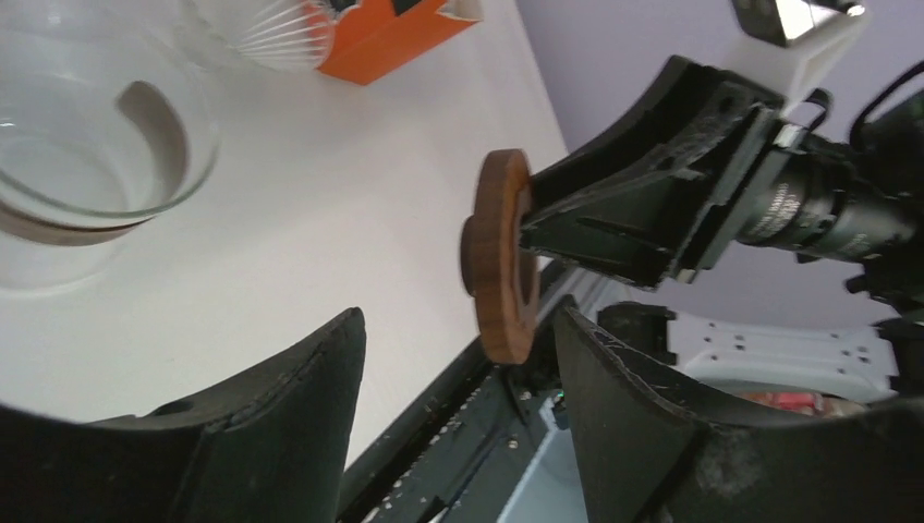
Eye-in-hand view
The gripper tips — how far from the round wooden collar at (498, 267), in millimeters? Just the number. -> 32
